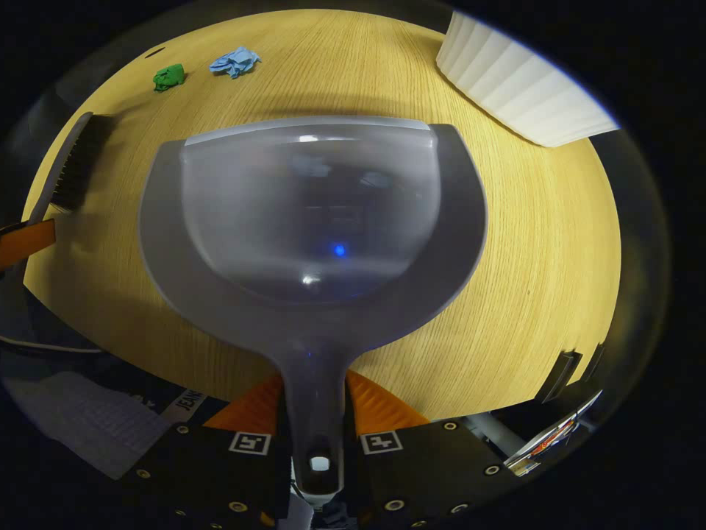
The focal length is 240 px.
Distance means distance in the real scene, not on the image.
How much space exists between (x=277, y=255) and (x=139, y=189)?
0.131 m

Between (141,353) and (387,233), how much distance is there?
8.26 inches

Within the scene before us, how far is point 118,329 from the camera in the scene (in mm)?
118

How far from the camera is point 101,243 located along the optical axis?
0.115 meters

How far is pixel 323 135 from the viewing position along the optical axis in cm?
13.5

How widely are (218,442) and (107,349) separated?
188 millimetres

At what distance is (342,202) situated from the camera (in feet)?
0.463

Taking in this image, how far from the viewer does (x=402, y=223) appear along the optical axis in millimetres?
146

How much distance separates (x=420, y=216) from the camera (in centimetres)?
14.8

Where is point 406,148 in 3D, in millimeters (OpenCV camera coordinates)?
(39, -88, 143)

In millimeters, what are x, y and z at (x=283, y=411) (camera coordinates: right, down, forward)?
(-27, 70, 82)

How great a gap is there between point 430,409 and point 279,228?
18.1 cm

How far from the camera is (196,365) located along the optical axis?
129mm

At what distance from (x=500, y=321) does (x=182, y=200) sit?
243mm

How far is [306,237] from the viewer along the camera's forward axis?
0.140m

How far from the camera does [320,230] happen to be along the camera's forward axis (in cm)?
14.0

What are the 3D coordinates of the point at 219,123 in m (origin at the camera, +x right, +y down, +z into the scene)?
(-0.093, -0.129, 0.136)

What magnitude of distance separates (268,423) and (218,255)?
0.369 ft
